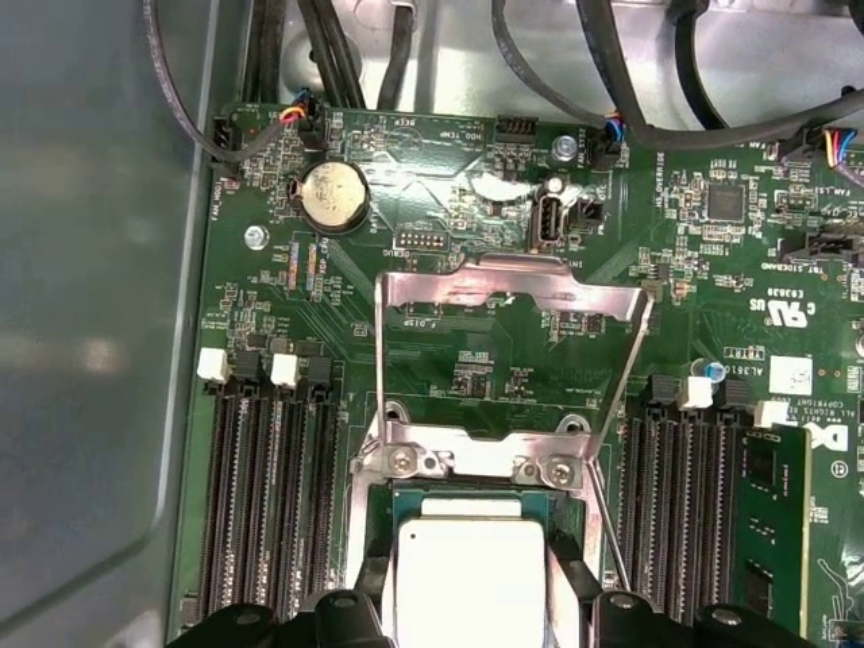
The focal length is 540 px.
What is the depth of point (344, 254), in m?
0.167
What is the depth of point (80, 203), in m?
0.115
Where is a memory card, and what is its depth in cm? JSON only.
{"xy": [772, 528], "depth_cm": 13.9}
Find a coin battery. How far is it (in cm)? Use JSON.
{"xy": [334, 196], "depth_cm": 16.3}
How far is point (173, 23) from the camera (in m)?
0.144
